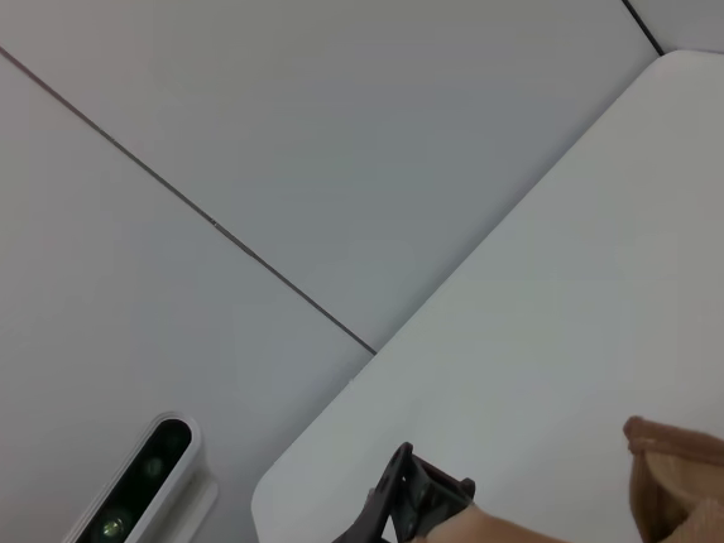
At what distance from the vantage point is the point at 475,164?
2.388ft

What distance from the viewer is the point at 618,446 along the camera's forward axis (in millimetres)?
482

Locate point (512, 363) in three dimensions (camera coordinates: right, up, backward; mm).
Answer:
(118, -72, -602)

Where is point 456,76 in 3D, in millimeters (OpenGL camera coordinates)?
(85, 175, -690)

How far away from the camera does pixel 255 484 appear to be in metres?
0.79

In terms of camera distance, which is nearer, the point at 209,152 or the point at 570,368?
the point at 570,368

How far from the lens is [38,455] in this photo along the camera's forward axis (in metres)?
0.71

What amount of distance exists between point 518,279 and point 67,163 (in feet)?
1.27

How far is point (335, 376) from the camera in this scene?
0.77 m

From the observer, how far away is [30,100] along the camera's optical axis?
59.8 centimetres

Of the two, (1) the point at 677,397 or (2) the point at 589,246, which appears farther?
(2) the point at 589,246

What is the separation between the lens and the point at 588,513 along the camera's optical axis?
1.534 feet

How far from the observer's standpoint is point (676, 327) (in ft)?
1.67

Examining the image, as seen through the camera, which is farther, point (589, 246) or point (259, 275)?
point (259, 275)

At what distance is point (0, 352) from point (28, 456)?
0.360 ft

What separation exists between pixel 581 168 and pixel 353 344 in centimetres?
27.5

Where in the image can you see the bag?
[696,509]

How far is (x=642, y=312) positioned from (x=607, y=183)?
164mm
